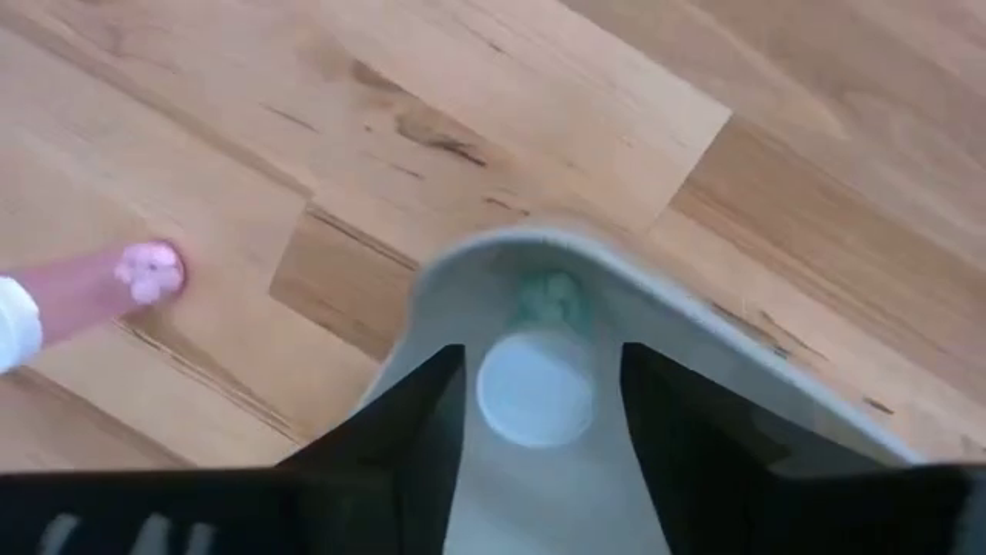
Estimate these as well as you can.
**Question:** Would the white cap at pixel [22, 333] be too far for the gripper if its fingertips can move just 9 inches? Return a boolean.
**Answer:** false

**Question:** From the camera's viewpoint, is the gripper to the left of the bottle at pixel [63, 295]? Return a boolean.
**Answer:** false

